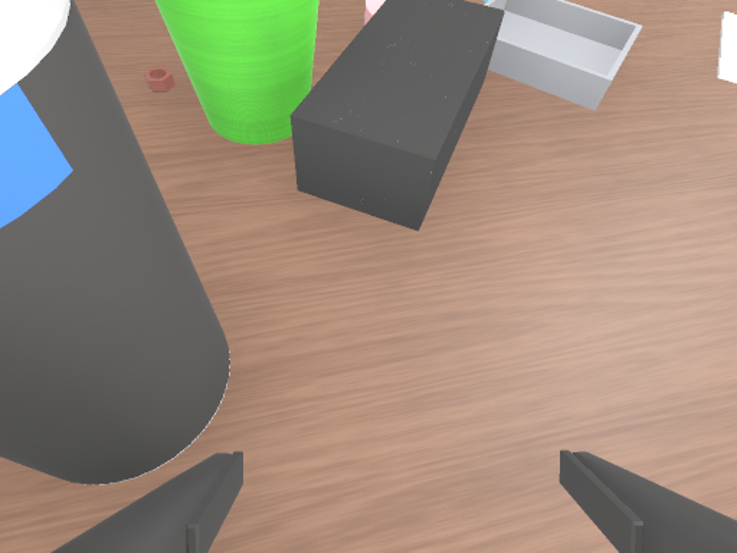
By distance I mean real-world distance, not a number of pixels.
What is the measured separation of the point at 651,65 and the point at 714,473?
0.26m

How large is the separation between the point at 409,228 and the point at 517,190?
6.1 centimetres

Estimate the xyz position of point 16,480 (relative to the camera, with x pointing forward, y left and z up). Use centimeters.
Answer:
(13.2, 10.5, -6.1)

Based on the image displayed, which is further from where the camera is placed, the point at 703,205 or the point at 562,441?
the point at 703,205

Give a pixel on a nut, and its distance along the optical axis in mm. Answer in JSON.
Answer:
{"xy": [159, 79], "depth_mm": 237}

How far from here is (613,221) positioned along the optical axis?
0.21m

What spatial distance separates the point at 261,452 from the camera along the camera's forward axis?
14.1cm

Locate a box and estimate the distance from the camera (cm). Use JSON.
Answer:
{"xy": [395, 107], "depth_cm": 17.8}

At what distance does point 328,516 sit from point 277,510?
0.051ft

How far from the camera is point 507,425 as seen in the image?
0.15m

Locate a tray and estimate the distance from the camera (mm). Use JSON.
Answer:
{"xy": [563, 41], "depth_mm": 294}

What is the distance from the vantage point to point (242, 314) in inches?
6.62

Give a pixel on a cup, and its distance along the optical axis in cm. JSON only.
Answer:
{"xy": [246, 61], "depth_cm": 18.1}

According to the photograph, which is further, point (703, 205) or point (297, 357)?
point (703, 205)

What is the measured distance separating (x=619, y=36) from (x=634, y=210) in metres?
0.15

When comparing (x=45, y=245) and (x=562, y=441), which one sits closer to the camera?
(x=45, y=245)

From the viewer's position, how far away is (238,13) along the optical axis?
0.16 metres

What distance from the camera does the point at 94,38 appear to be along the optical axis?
0.878 feet

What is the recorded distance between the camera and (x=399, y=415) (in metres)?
0.15

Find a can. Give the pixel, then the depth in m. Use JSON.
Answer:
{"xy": [91, 271], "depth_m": 0.073}

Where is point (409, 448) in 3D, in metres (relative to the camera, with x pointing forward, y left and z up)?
(0.144, -0.013, -0.056)

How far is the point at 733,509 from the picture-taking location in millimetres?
140
